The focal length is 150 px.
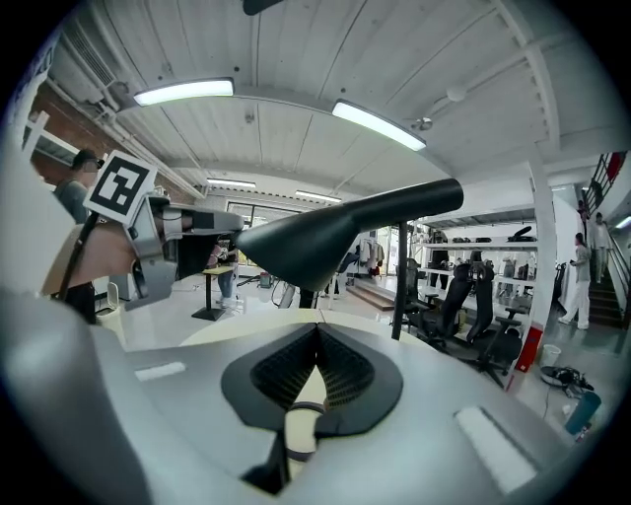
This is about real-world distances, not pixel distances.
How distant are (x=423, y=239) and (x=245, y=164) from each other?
328.1cm

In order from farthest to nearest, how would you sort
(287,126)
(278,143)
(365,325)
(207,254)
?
1. (278,143)
2. (287,126)
3. (365,325)
4. (207,254)

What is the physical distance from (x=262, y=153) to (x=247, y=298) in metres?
2.405

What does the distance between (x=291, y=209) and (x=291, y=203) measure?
0.155 meters

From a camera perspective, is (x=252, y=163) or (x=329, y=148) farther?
(x=252, y=163)

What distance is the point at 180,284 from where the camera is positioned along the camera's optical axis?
236.2 cm

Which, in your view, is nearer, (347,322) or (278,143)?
(347,322)

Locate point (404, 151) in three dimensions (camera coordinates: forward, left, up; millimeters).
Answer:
(1610, -1159, 1353)

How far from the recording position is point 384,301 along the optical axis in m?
2.816

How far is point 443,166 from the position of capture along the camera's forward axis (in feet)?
5.106

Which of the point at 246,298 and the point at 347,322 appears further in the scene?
the point at 246,298

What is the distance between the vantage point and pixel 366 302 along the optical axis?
292.7 cm

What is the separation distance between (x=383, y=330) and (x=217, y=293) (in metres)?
2.725

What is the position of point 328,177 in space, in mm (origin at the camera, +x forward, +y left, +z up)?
(2663, -201, 1435)

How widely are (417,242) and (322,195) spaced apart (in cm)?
198.6

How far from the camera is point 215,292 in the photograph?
7.593 ft

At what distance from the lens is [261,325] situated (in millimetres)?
540

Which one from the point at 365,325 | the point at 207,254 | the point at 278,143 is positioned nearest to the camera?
the point at 207,254

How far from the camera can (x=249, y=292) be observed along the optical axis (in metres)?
2.656

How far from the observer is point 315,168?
7.896 feet

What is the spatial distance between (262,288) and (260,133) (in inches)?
108.89

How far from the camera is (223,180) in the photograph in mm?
2429

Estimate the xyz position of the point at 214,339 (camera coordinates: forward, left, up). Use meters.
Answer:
(0.387, 0.339, -0.287)
